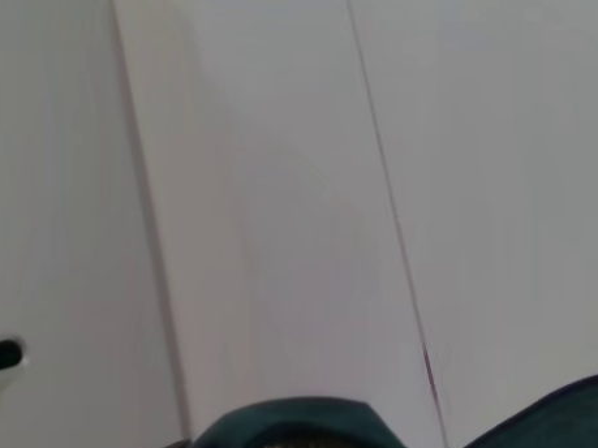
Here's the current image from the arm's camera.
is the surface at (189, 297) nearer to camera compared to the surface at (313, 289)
No.

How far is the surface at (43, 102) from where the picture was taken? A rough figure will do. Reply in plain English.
The z-distance from the camera to the surface at (43, 102) is 1458 millimetres.

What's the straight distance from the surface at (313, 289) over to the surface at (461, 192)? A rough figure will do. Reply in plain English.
Measured in 3D, the distance from the surface at (313, 289) to the surface at (461, 192) is 307 millimetres.

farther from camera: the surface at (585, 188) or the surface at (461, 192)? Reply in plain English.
Given the surface at (585, 188) and the surface at (461, 192), the farther one from the lens is the surface at (461, 192).

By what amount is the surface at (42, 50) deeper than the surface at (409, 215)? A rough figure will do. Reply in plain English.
Behind the surface at (409, 215), at a greater camera distance, sits the surface at (42, 50), by 693 millimetres.

